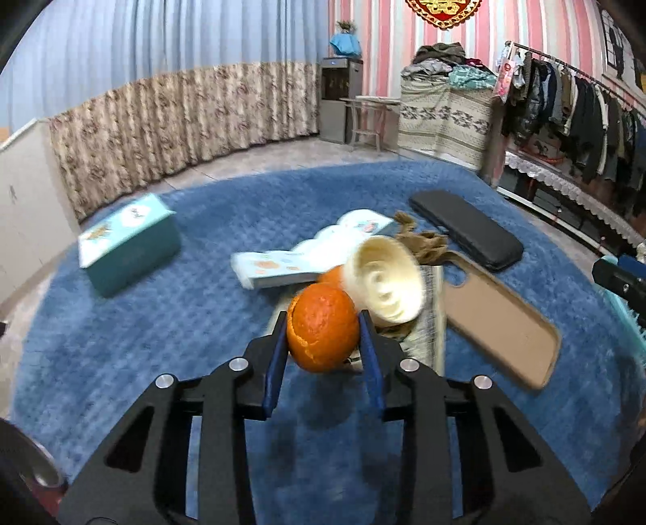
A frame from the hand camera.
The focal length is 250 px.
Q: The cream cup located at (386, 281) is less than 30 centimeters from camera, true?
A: yes
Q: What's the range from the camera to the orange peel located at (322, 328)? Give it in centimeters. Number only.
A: 9.6
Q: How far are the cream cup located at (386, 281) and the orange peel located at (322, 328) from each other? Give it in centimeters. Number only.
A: 7.7
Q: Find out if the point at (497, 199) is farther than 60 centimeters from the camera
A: no
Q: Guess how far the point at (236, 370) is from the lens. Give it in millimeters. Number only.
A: 71
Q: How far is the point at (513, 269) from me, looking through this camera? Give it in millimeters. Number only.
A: 206
